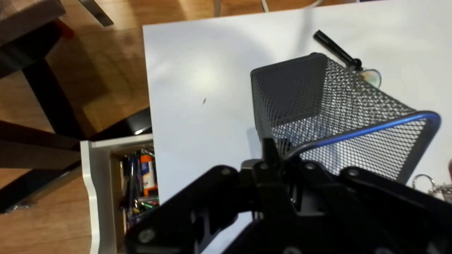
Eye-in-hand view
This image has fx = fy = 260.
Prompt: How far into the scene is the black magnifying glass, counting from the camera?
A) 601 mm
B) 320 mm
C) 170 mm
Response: B)

